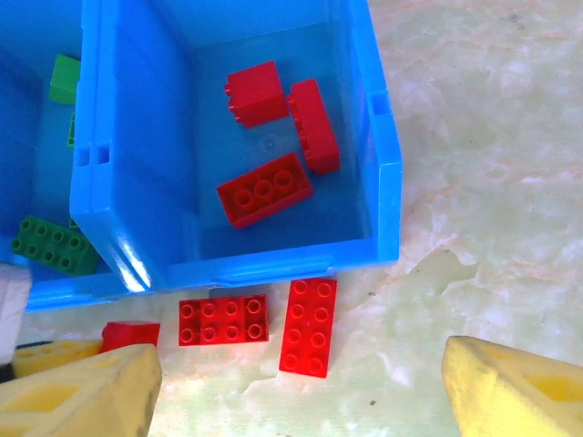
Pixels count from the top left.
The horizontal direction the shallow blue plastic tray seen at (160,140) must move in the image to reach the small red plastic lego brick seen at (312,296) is right.
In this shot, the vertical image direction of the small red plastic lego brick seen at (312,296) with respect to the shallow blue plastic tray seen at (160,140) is down.
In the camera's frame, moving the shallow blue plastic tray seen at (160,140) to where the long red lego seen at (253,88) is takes 59 millimetres to the right, 47 millimetres up and 33 millimetres forward.
